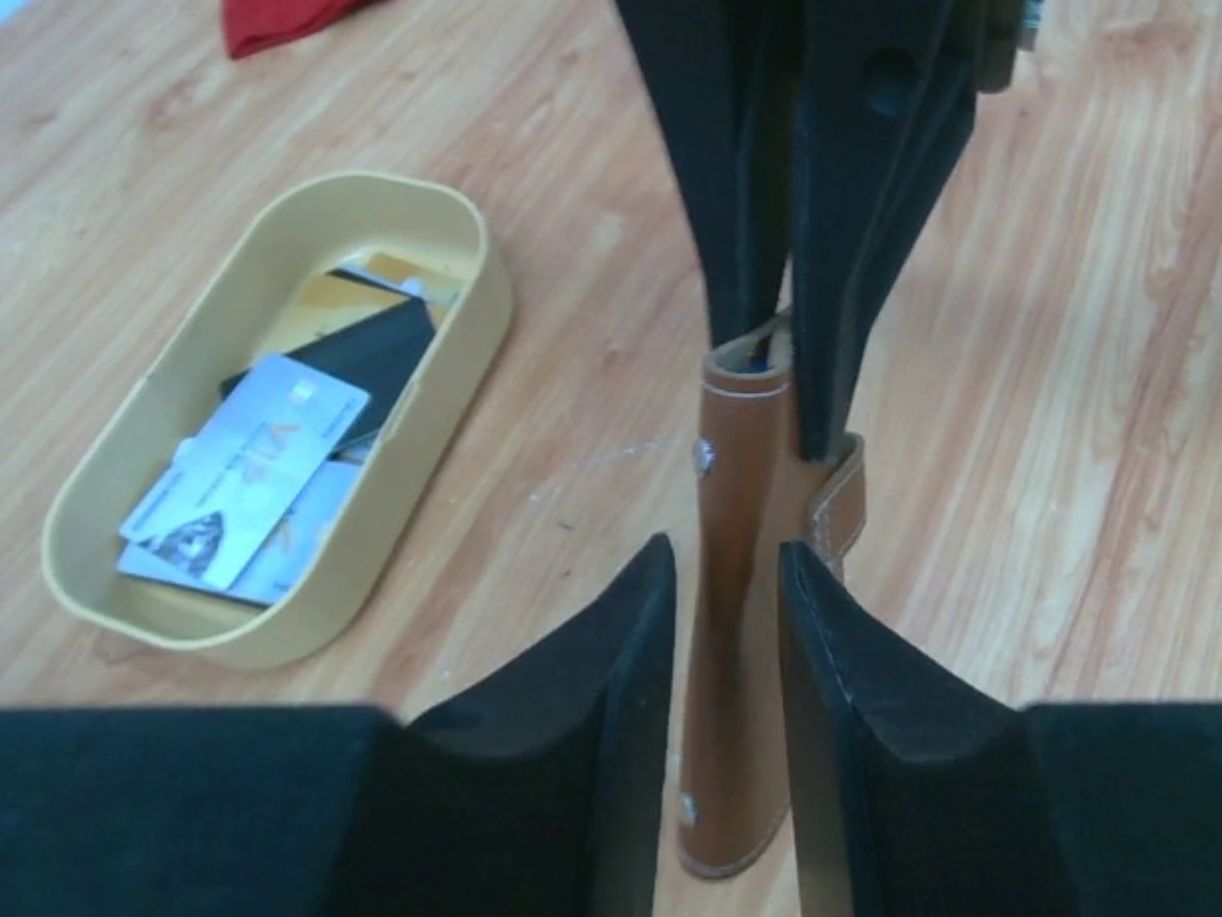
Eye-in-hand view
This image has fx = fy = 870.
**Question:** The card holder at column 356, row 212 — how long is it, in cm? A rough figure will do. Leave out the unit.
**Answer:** 20

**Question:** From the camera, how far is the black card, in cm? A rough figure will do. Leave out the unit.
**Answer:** 33

